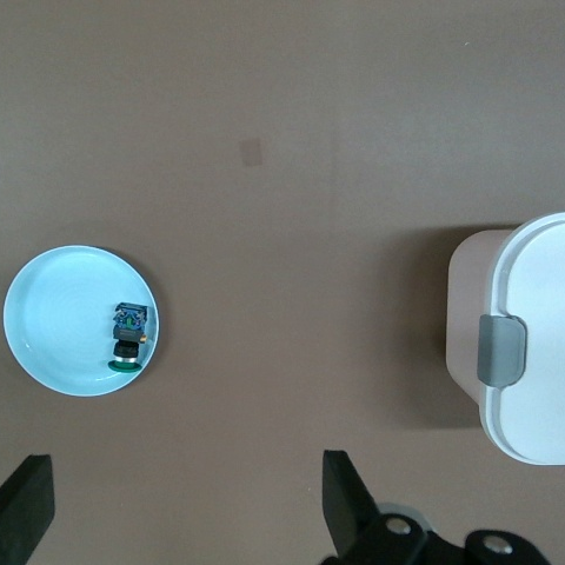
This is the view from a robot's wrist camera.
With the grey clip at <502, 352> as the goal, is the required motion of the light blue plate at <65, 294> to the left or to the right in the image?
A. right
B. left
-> A.
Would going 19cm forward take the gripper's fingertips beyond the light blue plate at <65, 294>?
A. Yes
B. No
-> B.
